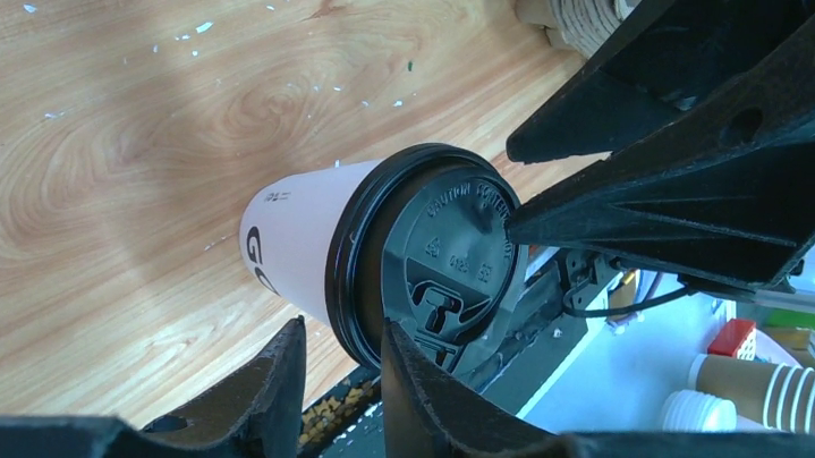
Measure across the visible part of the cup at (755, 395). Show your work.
Physical size ≈ 7.1 cm
Edge pixels: (752, 417), (761, 363)
Apparent size = √((761 − 752)² + (417 − 363)²) = 55 px
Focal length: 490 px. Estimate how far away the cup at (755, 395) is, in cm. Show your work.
Distance = focal length × physical size / apparent size = 490 × 7.1 / 55 = 63.3 cm
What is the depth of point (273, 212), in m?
0.22
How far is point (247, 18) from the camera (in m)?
0.24
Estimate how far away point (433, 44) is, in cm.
31.6
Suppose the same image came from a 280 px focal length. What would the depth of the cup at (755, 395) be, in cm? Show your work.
Distance = focal length × physical size / apparent size = 280 × 7.1 / 55 = 36.1 cm
